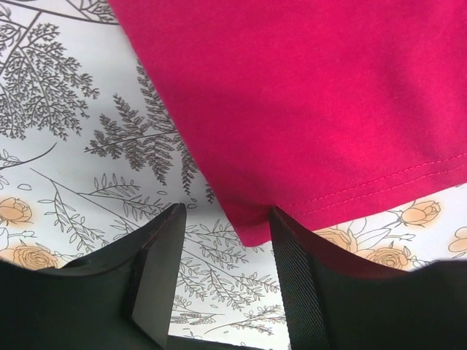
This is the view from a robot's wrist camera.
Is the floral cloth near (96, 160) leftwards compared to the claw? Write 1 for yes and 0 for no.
1
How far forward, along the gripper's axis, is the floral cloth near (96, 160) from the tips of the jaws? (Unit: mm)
It's 12 mm.
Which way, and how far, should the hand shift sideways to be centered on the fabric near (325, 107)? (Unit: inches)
Something like 1.7 in to the right.
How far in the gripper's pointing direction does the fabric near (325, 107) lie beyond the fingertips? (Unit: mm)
17 mm or so.
